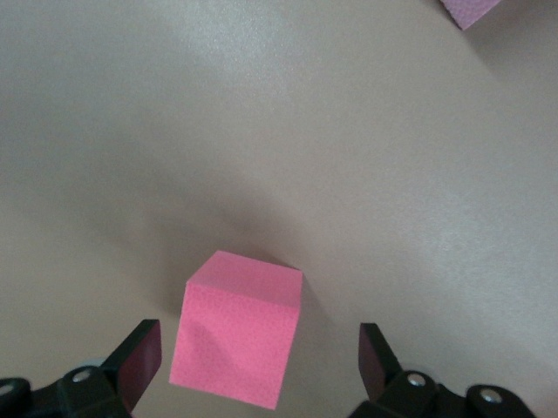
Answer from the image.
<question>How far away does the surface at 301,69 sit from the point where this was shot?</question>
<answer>around 20.9 centimeters</answer>
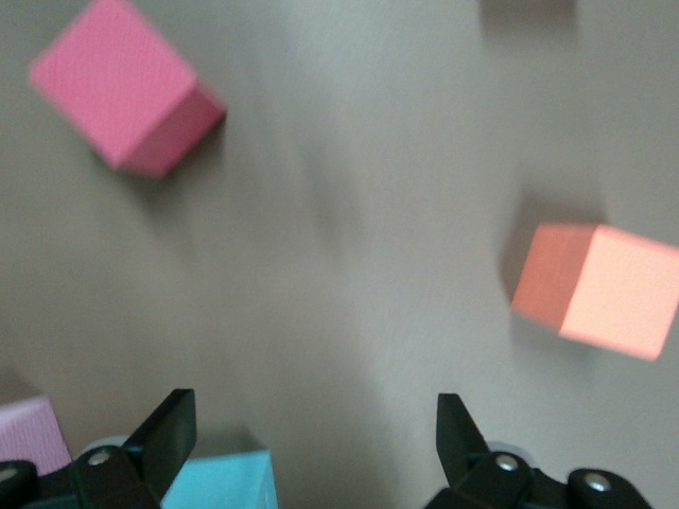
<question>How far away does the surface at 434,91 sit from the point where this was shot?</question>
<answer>around 26.4 centimeters</answer>
